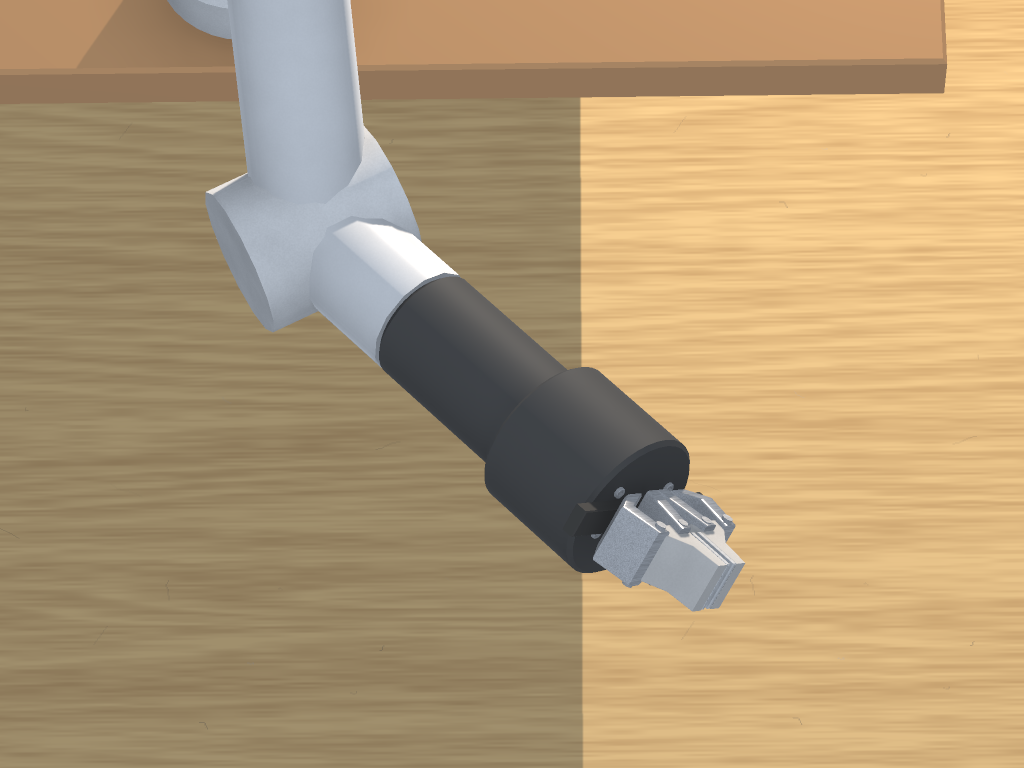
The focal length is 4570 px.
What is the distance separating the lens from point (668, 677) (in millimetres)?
2733

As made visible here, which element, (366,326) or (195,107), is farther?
(195,107)

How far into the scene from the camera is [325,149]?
1.906 meters

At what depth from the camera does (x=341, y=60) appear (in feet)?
6.227

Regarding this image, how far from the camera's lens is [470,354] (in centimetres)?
187.1

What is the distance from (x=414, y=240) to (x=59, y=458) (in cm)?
93.1

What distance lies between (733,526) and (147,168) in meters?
1.120

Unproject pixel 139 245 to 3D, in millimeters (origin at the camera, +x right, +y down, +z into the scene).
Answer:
(-235, -87, 2881)

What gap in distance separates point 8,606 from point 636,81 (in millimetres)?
774

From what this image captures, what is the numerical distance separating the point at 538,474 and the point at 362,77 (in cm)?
36.1

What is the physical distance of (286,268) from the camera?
6.275 ft

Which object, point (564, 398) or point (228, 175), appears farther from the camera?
point (228, 175)

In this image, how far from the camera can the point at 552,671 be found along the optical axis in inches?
107.76

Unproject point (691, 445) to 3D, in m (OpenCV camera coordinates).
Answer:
(0.110, 0.038, 2.805)

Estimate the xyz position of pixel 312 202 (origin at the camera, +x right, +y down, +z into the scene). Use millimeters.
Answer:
(-84, -76, 1915)

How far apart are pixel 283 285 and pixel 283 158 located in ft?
0.175

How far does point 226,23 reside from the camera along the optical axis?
6.972 ft

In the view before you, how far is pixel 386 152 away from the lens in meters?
2.908

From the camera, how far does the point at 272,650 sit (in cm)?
274.9

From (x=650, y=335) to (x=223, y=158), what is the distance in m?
0.300
